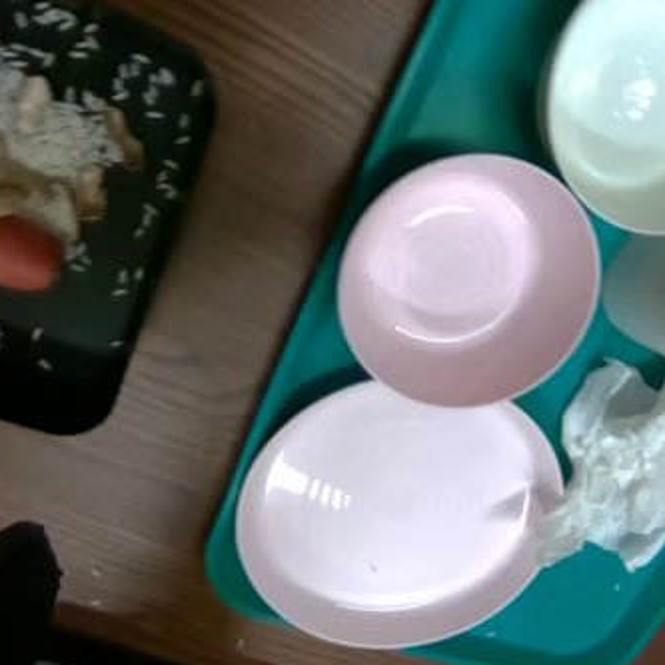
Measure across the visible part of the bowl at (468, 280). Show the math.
Actual size ≈ 11.9 cm
Opposite edges: (338, 280), (598, 280)
Apparent size = 598 − 338 = 260 px
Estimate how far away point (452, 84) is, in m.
0.30
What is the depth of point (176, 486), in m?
0.37
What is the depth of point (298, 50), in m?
0.29
